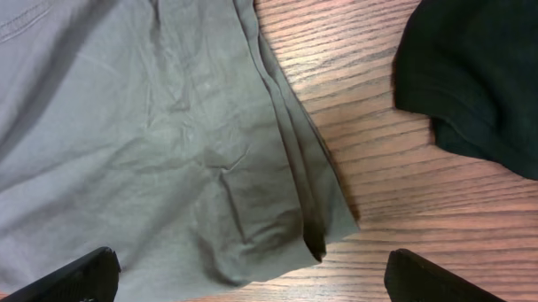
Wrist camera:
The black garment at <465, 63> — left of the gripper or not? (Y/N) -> N
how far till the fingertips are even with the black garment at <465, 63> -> 10.2 cm
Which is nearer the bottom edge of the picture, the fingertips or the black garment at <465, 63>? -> the fingertips
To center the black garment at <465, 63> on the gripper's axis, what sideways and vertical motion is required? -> right 12.3 cm; up 5.3 cm
